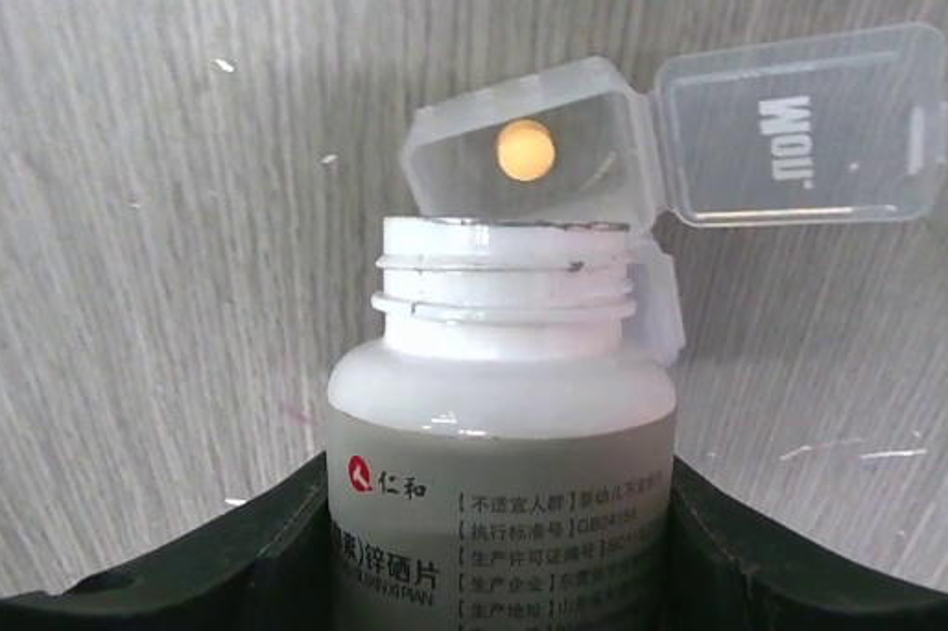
Q1. how far is the cap at <821, 130> off the gripper centerline, left or right?
A1. 4.7 cm to the right

Q2. For this image, determine the depth of the cap at <821, 130>.
A2. 10.3 cm

Q3. So how far away from us is the white bottle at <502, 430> in this picture?
A3. 8.5 cm

